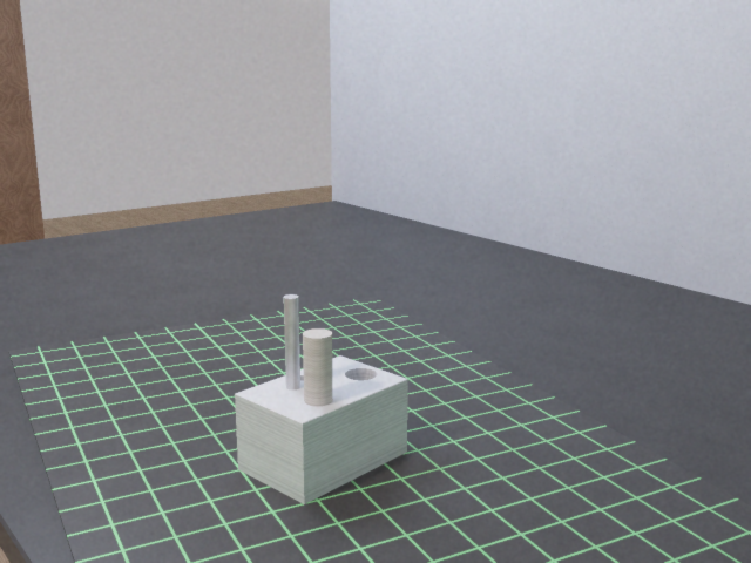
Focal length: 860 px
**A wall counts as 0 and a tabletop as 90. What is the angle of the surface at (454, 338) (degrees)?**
85 deg

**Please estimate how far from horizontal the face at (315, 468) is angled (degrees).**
90 deg

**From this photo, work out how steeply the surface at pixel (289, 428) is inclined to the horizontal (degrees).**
90 deg

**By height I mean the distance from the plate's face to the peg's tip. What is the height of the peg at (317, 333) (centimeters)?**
4.8cm

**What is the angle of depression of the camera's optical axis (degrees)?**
16 deg

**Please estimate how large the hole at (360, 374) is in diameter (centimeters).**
2.4cm

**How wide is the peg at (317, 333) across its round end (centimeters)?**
2.0cm

